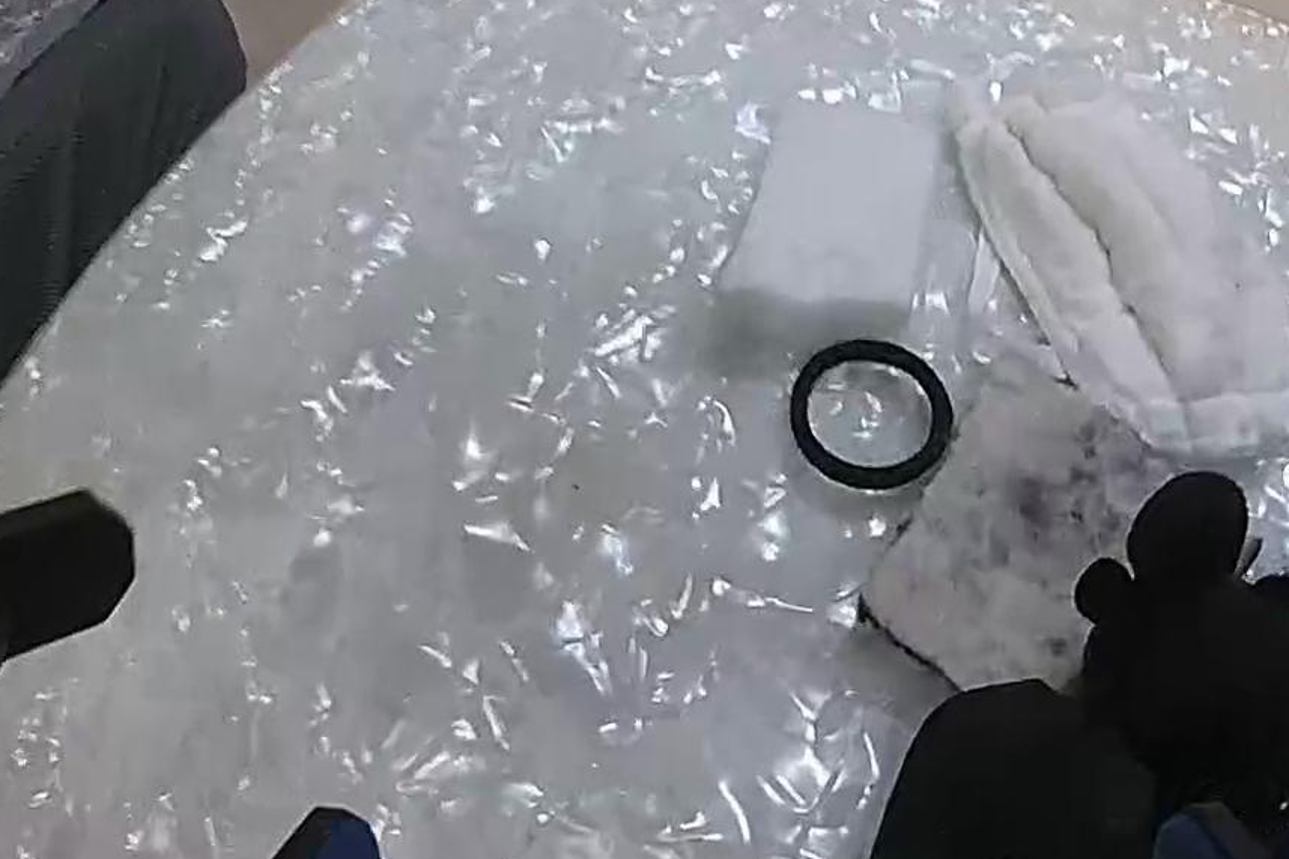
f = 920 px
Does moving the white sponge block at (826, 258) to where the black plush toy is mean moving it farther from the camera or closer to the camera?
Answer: closer
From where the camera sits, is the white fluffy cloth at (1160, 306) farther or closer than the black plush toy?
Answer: farther
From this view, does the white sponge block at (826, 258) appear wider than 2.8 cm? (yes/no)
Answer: yes
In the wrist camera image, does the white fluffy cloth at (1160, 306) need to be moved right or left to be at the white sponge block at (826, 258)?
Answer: left
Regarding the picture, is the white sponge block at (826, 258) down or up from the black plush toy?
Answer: up
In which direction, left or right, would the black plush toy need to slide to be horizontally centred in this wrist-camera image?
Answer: left
